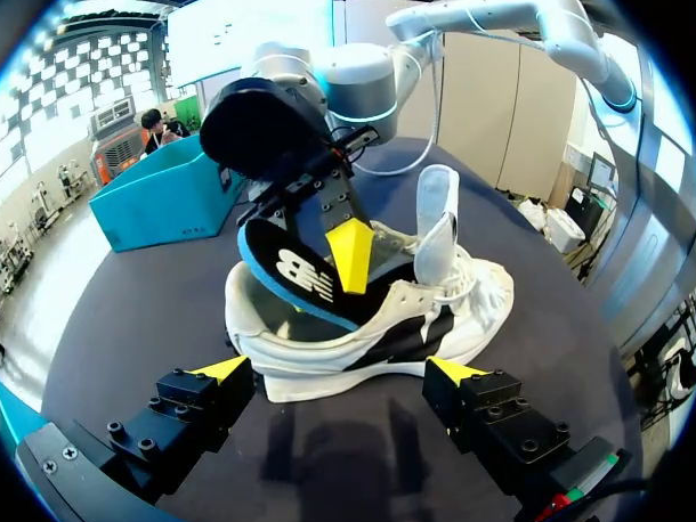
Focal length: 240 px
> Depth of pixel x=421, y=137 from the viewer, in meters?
Roughly 1.929 metres
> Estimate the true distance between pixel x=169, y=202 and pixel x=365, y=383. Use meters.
Roughly 0.392 metres
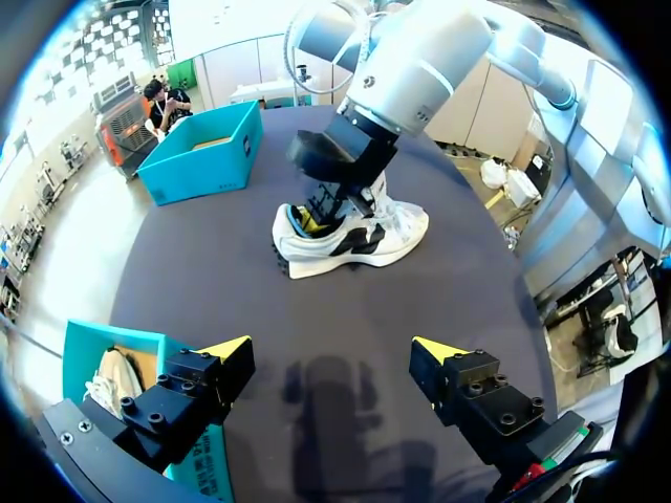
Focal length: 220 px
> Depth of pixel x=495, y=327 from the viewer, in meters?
Roughly 0.320 metres
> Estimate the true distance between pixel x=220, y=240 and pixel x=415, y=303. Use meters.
Roughly 0.399 metres
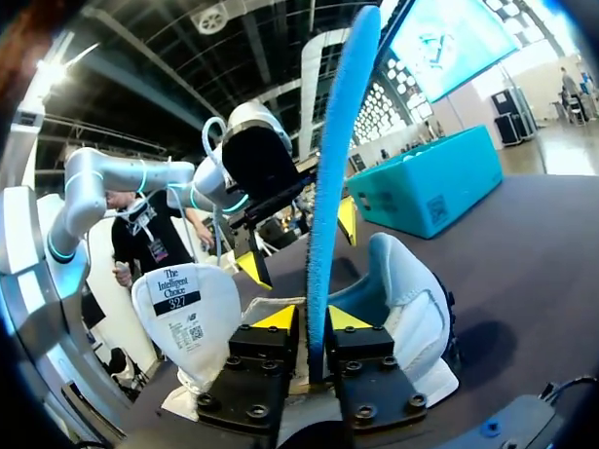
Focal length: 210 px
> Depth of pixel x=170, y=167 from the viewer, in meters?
Roughly 0.578 metres
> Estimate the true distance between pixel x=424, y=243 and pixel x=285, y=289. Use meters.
Roughly 0.301 metres
